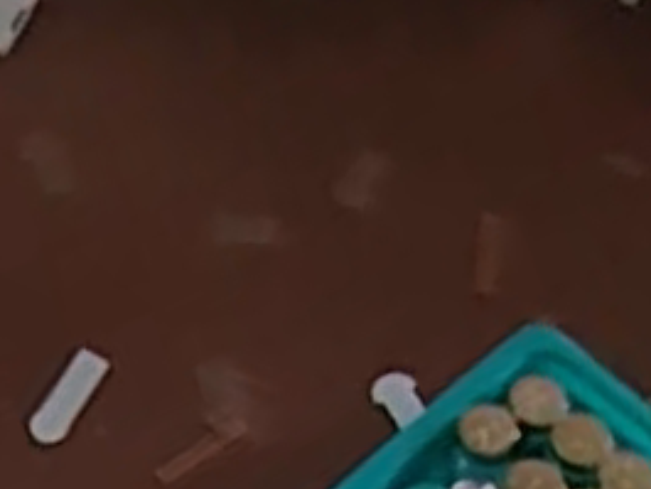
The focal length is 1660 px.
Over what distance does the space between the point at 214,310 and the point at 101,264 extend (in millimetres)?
29

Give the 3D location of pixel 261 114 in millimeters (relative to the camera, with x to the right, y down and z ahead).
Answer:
(-16, -32, 407)

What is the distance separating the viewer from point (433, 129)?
0.409m

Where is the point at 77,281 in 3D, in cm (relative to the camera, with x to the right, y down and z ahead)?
(-5.7, 0.8, 37.6)

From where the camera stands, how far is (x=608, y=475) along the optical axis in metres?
0.330

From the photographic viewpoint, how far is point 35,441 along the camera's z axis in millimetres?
356

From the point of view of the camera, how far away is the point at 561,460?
0.333 m

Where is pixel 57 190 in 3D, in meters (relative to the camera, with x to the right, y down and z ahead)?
(-0.064, -0.013, 0.392)

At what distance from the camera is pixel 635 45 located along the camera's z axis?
426 millimetres

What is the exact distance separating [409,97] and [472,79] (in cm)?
1.7

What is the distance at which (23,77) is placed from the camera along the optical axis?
414 millimetres

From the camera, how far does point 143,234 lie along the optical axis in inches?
15.14

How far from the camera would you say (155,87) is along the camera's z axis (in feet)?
1.352

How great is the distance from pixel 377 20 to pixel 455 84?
0.089 ft

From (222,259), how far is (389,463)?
73 millimetres

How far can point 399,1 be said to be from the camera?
0.430 meters
